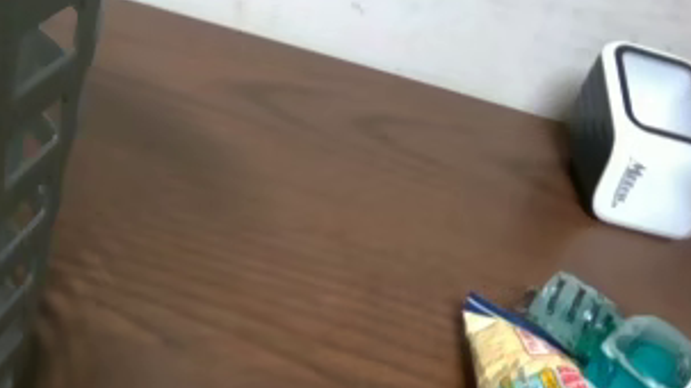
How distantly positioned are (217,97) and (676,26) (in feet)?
1.172

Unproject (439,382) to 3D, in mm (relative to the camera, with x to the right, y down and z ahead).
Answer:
(43, 87, 338)

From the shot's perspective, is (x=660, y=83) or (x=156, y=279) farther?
(x=660, y=83)

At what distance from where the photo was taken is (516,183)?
0.516 meters

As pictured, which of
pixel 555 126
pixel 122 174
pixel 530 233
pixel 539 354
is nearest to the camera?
pixel 539 354

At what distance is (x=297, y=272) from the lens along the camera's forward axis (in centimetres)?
37.2

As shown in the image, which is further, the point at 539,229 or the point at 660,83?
the point at 660,83

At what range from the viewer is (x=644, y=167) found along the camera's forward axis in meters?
0.484

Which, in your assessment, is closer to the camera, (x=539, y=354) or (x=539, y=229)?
(x=539, y=354)

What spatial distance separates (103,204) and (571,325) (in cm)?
23.9

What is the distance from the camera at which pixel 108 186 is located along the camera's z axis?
1.253 feet

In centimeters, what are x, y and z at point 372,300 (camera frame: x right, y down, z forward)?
(1.3, 5.4, 37.1)

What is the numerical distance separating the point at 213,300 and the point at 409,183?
17.9cm

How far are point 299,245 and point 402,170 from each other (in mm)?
120

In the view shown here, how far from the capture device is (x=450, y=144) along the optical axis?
534mm

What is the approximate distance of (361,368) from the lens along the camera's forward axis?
13.05 inches

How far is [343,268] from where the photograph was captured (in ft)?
1.263

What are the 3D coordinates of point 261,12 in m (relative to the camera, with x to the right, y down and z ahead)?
(-0.066, -0.139, 0.587)

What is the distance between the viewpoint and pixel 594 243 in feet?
1.589

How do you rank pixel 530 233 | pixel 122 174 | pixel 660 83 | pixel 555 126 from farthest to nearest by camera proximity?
pixel 555 126 → pixel 660 83 → pixel 530 233 → pixel 122 174

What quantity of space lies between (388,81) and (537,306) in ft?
0.886

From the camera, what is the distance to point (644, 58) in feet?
1.778

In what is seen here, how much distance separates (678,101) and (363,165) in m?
0.225
